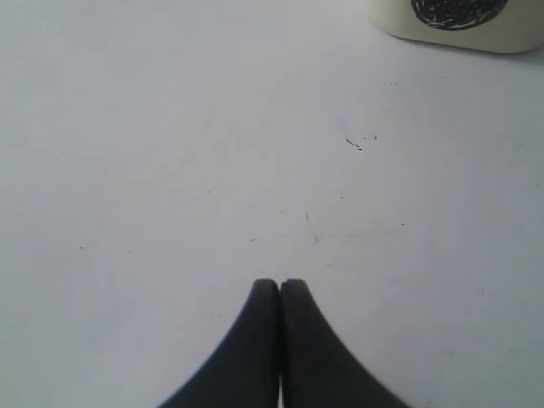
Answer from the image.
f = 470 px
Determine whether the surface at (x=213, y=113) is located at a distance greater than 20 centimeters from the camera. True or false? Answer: true
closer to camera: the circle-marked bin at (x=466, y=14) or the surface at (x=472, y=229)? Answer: the surface at (x=472, y=229)
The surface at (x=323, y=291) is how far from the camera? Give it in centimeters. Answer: 24 centimeters
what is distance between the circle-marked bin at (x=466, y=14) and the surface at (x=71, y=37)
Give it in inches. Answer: 13 inches
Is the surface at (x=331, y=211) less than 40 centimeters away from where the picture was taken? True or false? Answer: true
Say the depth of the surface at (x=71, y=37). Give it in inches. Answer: 16 inches
